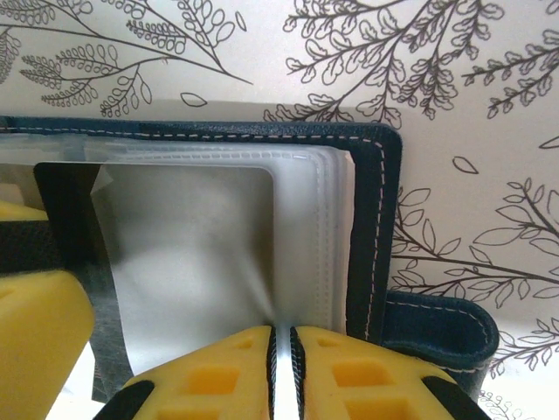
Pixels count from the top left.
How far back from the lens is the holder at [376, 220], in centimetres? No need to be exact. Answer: 7
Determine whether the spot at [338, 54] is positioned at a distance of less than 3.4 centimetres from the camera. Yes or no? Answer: No.
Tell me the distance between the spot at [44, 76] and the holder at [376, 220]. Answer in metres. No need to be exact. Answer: 0.09
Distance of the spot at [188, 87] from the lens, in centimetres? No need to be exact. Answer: 8
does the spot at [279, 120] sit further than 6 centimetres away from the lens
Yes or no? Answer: Yes.
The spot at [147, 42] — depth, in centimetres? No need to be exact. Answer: 8
